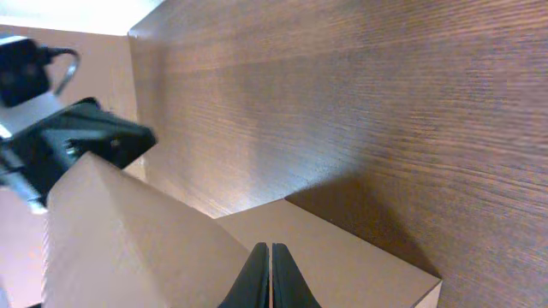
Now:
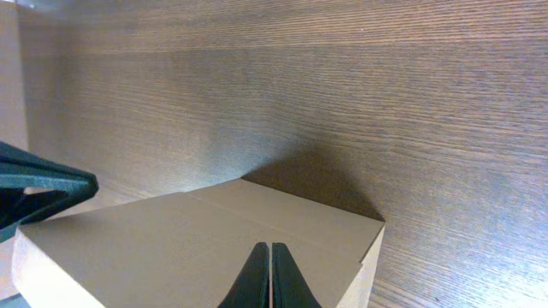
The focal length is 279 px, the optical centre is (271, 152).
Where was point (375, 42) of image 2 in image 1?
[421, 39]
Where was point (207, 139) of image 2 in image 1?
[254, 154]
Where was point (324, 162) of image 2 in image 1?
[365, 192]
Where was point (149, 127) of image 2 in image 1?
[211, 140]
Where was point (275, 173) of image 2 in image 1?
[315, 197]
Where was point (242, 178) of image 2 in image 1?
[286, 199]
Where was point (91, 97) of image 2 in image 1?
[173, 112]
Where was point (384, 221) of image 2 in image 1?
[440, 277]
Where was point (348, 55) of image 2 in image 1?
[388, 59]
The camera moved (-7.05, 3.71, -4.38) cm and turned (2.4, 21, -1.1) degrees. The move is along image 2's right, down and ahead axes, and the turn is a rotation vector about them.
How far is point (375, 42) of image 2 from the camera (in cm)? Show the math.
In image 1: (421, 39)
Lens distortion: small
Without the rotation = (421, 39) rotated by (-2.4, -21, 1.1) degrees = (307, 66)
Shift in x = 307 − 375 = -68 px
Pixels from centre = 307 − 271 = 36 px
Depth = (focal length × move right − pixels from centre × move ahead) ÷ shift = (279 × (-7.05) − 36 × (-4.38)) ÷ (-68) = (-1966.95 − (-157.68)) ÷ (-68) = -1809.27 ÷ (-68) = 26.6 cm
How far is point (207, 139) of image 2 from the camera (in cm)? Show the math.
In image 1: (254, 154)
Lens distortion: small
Without the rotation = (254, 154) rotated by (-2.4, -21, 1.1) degrees = (144, 165)
Shift in x = 144 − 207 = -63 px
Pixels from centre = 144 − 271 = -127 px
Depth = (focal length × move right − pixels from centre × move ahead) ÷ shift = (279 × (-7.05) − (-127) × (-4.38)) ÷ (-63) = (-1966.95 − 556.26) ÷ (-63) = -2523.21 ÷ (-63) = 40.1 cm
